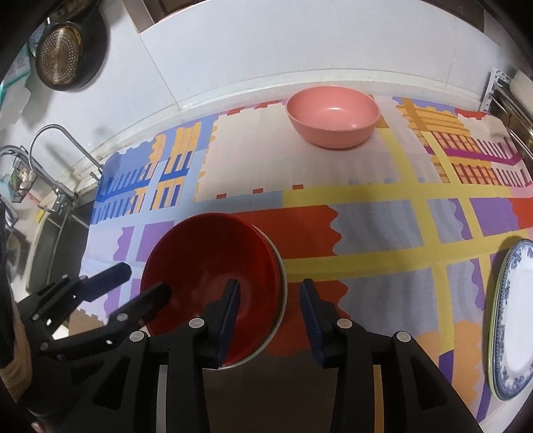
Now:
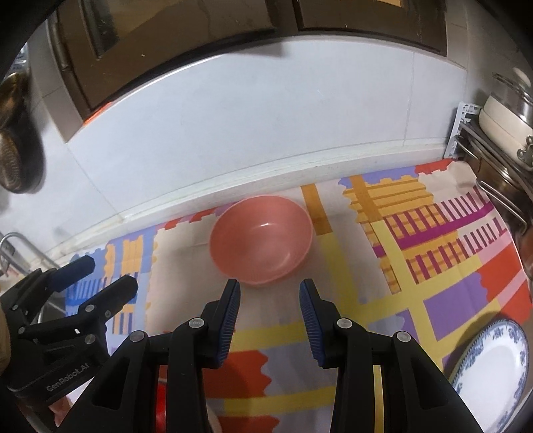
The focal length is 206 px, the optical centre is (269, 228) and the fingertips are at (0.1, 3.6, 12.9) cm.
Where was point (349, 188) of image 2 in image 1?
[401, 104]
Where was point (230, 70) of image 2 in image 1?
out of view
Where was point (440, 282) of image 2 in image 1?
[480, 190]
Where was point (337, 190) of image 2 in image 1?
[391, 103]
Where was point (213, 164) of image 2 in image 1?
[285, 60]
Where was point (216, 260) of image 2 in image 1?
[293, 117]
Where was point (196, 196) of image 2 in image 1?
[264, 87]
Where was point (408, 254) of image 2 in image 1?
[452, 160]
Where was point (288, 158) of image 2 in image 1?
[350, 69]
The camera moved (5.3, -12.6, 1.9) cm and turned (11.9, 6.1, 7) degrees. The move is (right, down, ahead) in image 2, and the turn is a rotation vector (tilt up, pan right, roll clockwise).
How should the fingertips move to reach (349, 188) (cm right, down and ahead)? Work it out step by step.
Same point in image 1: (401, 104)
Lens distortion: too large to triangulate
Depth by eye ≈ 31.8 cm
Right of the camera ≈ 13.2 cm
Down from the camera ≈ -6.8 cm
From the fingertips = (right, down, depth) − fingertips = (13.2, -6.8, 31.8) − (0.1, 3.6, 12.9) = (13.1, -10.4, 18.9) cm
Between the fingers? no
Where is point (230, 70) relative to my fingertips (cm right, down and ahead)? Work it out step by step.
Same point in image 1: out of view, so can't triangulate
Depth by eye ≈ 19.3 cm
Right of the camera ≈ -4.8 cm
Down from the camera ≈ -19.4 cm
From the fingertips = (right, down, depth) − fingertips = (-4.8, -19.4, 19.3) − (0.1, 3.6, 12.9) = (-4.9, -23.0, 6.4) cm
Between the fingers? no
